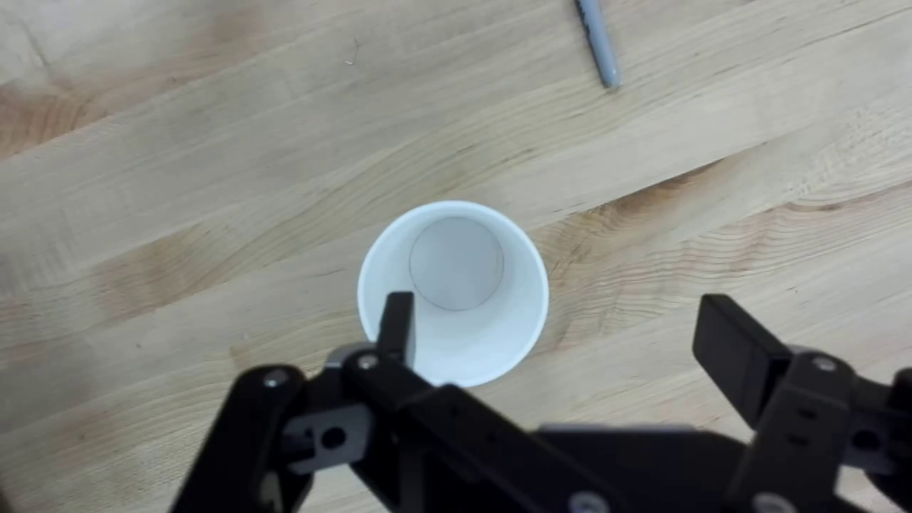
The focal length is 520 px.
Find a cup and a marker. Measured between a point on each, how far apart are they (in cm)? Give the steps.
Cup: pixel (454, 254), depth ≈ 34.1 cm
Marker: pixel (603, 61), depth ≈ 32.4 cm
Offset across the image ≈ 15.1 cm
Depth offset = 34.1 − 32.4 = 1.7 cm
Total distance = √(offset across the image² + depth offset²) = √(15.1² + 1.7²) = 15.2 cm
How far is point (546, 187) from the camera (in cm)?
34.0
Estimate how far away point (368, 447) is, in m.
0.12
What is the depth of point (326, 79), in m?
0.33
